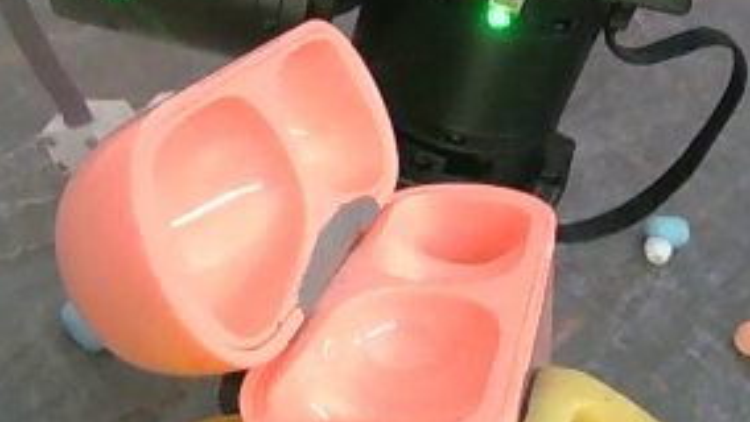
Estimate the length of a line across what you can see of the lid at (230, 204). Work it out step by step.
Physical size ~ 2.2 cm
Edge pixels: (169, 98), (300, 324)
Size in the image = sqrt((300 - 169)**2 + (324 - 98)**2) = 261 px
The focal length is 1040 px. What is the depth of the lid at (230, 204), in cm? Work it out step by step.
Distance from the camera = focal length * physical size / size in the image = 1040 * 2.2 / 261 = 8.8 cm
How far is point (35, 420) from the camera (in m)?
0.349
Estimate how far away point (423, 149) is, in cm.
25.1
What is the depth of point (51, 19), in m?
0.486
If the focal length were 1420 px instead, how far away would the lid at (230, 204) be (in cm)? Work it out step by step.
Distance from the camera = focal length * physical size / size in the image = 1420 * 2.2 / 261 = 12.0 cm
